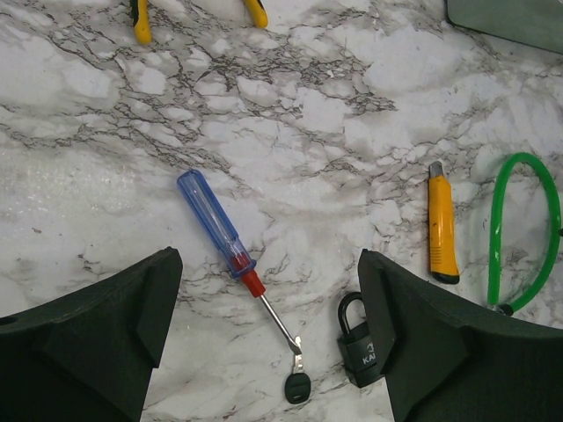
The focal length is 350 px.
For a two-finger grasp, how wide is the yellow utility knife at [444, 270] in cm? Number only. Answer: 2.7
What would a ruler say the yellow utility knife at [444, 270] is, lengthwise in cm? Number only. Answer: 14.2
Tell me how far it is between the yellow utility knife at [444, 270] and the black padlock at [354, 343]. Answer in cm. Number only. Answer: 13.9
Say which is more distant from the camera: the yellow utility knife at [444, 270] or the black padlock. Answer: yellow utility knife
